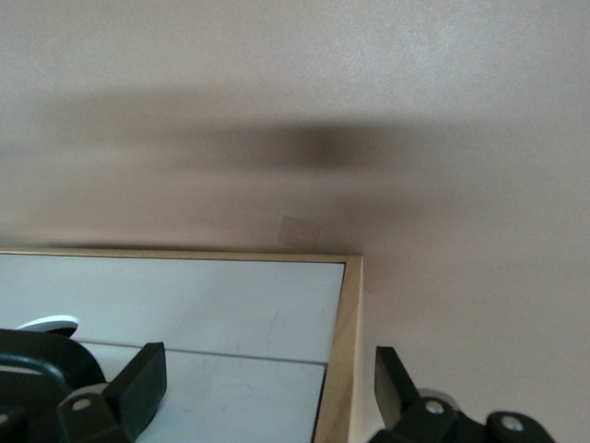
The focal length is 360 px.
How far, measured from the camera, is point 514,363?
0.871 feet

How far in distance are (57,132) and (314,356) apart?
0.836ft

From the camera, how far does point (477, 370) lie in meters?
0.27

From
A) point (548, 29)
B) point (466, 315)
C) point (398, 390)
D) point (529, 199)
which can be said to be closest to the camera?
point (398, 390)

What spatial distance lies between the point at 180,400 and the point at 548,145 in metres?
0.24

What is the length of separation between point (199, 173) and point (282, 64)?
0.10 m

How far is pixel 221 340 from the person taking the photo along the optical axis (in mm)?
188

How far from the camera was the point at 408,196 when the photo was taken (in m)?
0.24

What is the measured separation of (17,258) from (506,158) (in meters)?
0.37

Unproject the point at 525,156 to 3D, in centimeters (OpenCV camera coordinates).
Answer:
(13.9, -4.1, 21.5)

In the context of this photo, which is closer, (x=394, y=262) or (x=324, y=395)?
(x=324, y=395)

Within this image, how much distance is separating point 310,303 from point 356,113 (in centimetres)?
12.1

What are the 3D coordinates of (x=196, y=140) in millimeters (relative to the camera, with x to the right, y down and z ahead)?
(-71, -58, 253)

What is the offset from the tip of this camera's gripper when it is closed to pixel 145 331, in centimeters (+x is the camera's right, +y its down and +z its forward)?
(-7.4, 0.1, 3.4)

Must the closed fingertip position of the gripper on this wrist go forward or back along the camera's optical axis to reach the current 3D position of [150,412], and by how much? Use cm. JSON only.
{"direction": "back", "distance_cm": 3.0}

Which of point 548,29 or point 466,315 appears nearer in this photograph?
point 548,29

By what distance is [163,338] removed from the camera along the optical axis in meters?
0.19

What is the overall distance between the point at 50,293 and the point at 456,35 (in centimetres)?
30.3

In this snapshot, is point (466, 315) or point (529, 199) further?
point (466, 315)

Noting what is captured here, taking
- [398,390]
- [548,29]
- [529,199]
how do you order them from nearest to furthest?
[398,390], [548,29], [529,199]

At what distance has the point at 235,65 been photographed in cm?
23.0

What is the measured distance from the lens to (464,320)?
261mm

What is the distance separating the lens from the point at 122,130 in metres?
0.26

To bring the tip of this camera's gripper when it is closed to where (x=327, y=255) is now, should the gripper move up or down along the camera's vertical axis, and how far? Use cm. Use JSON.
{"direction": "up", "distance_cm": 3.6}

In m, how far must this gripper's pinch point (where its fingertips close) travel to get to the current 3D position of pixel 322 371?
0.02

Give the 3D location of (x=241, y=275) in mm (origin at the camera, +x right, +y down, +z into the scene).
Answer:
(-37, 35, 240)

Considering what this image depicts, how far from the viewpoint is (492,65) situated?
0.20 metres
